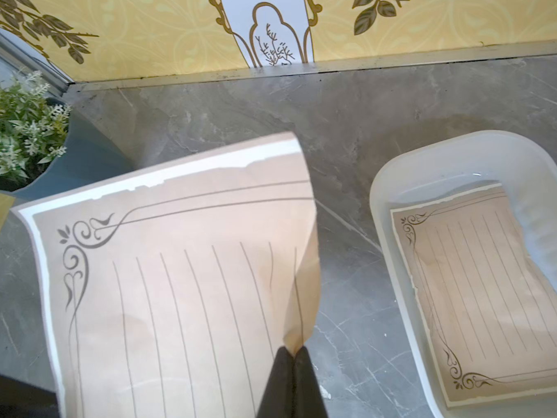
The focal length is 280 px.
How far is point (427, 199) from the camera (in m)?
0.335
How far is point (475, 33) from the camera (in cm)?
37.7
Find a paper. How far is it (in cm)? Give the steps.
Position in the image: (506, 347)
Opposite edges: (424, 319), (548, 281)
Apparent size = √((548 − 424)² + (319 − 281)²) = 130 px
Actual size ≈ 12.6 cm
Distance from the camera = focal length × actual size ÷ apparent size = 280 × 12.6 ÷ 130 = 27.1 cm
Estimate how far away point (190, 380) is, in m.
0.121
